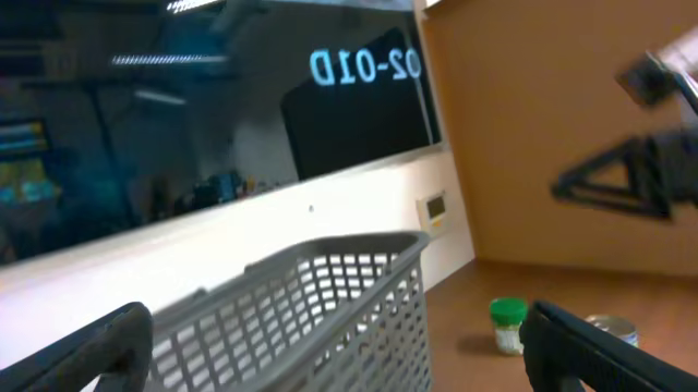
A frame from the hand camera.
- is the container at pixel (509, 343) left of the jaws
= no
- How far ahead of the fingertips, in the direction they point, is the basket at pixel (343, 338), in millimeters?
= 189
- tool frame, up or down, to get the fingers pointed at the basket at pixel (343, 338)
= down
